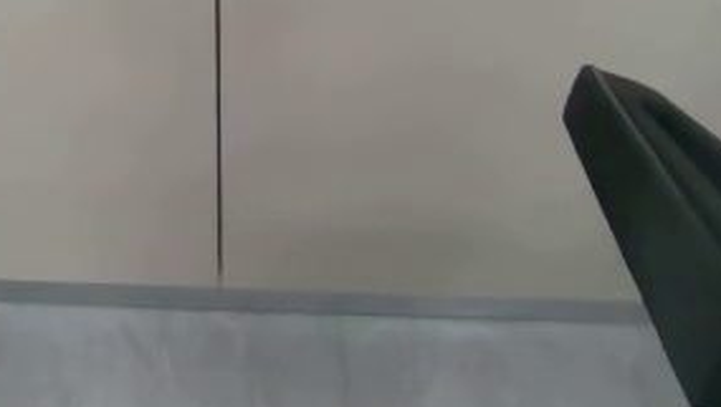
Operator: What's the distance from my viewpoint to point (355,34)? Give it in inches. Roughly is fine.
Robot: approx. 20 in
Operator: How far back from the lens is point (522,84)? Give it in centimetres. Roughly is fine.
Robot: approx. 56 cm
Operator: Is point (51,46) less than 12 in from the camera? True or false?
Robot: false
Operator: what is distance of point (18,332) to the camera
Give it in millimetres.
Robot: approx. 764 mm
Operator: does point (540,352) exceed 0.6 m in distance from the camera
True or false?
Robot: true
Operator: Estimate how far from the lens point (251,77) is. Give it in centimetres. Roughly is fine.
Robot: approx. 54 cm
